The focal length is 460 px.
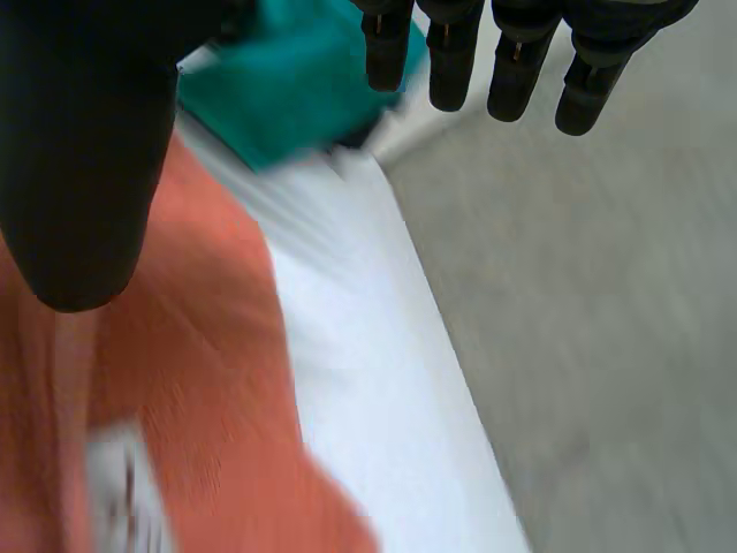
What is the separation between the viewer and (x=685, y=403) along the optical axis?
1.744 feet

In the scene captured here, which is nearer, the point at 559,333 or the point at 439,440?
the point at 439,440

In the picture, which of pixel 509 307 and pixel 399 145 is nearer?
pixel 509 307

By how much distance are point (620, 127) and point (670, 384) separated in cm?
38.7

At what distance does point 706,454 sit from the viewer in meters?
0.51

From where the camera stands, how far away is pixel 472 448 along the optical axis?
54.9cm

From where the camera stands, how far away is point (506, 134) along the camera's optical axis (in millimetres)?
795

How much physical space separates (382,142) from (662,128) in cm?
45.1

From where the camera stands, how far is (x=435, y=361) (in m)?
0.60

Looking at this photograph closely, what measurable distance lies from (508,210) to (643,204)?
0.624ft

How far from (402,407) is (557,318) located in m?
0.33

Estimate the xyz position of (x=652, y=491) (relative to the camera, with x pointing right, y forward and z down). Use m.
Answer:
(0.333, 0.519, 0.253)

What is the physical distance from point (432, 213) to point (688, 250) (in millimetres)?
387

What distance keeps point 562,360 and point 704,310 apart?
6.97 inches

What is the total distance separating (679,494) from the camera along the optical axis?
1.657 feet

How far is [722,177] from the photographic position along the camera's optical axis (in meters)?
0.59

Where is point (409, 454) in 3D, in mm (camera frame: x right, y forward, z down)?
(39, 390, 156)

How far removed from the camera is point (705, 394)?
52.5 cm

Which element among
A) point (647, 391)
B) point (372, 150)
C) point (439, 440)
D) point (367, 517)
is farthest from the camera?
point (372, 150)

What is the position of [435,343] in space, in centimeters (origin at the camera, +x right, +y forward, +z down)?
(10.0, 63.9, 10.0)

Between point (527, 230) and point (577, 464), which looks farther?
point (527, 230)

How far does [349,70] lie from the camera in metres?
0.40

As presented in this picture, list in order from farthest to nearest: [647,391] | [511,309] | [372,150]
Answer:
[372,150] > [511,309] > [647,391]
